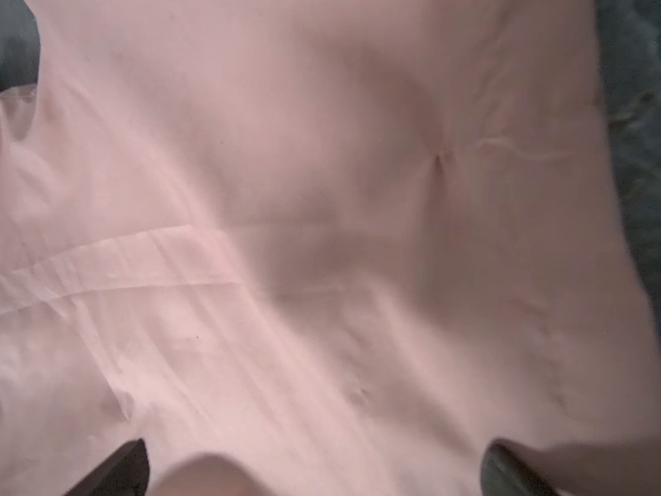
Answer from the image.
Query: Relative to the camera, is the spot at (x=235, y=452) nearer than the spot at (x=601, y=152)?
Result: No.
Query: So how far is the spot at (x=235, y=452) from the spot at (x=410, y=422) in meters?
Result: Approximately 0.090 m.
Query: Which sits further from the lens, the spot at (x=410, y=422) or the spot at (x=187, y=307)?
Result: The spot at (x=187, y=307).
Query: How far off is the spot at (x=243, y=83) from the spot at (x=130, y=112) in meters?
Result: Approximately 0.062 m.
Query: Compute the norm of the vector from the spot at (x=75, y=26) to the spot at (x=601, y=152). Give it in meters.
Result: Approximately 0.203 m.
